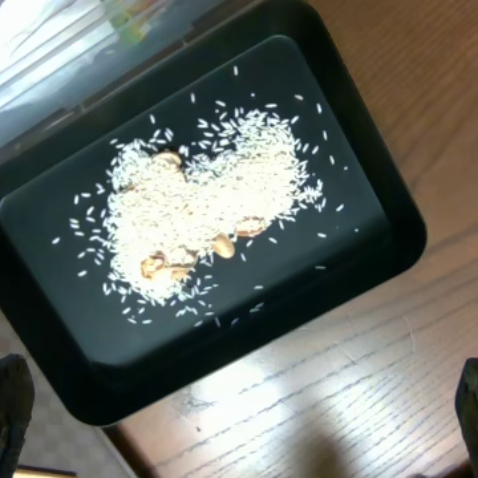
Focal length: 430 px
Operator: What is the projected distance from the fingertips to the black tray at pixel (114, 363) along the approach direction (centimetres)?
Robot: 18.9 centimetres or so.
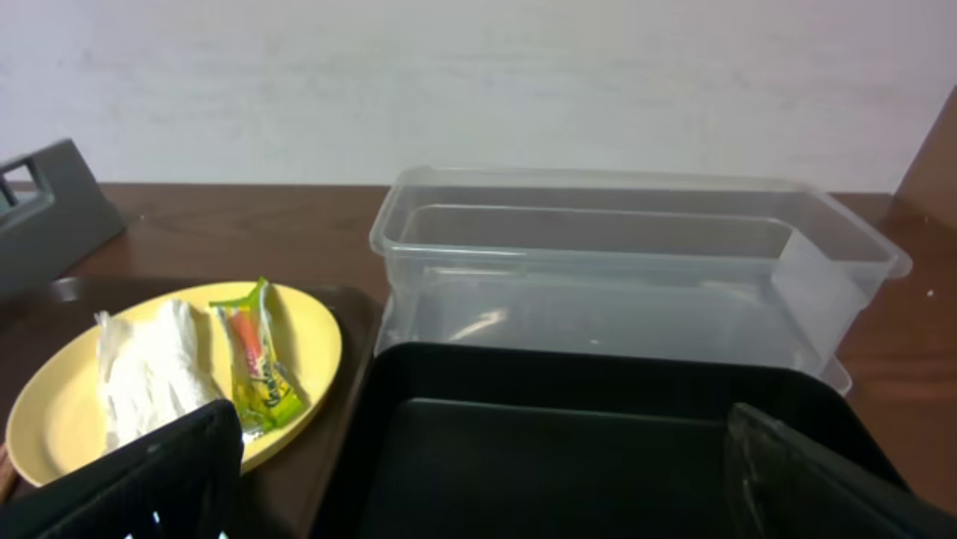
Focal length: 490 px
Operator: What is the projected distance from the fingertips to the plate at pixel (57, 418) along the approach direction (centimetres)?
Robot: 15.0 centimetres or so.
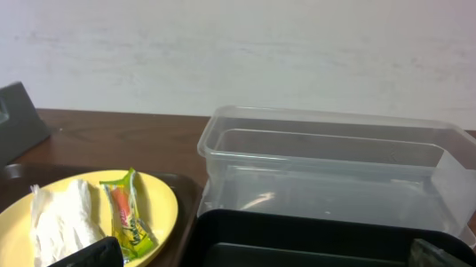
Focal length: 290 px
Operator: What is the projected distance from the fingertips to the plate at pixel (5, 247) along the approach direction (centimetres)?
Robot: 14.8 centimetres or so.
